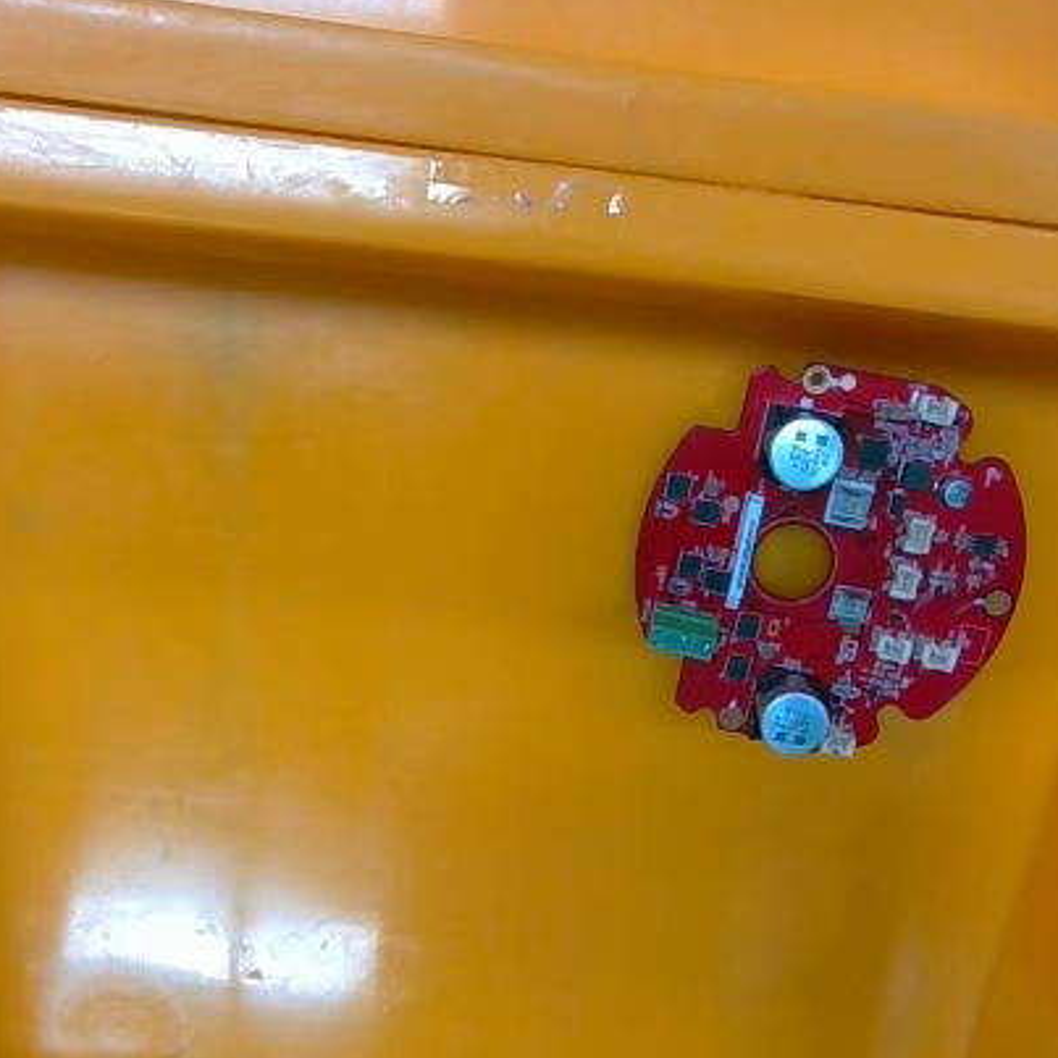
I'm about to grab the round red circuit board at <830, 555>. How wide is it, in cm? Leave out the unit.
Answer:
9.2
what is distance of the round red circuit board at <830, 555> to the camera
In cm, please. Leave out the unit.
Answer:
24.6
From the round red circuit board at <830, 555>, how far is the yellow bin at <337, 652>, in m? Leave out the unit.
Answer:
0.122
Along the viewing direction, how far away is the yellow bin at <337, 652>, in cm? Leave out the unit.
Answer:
25.6
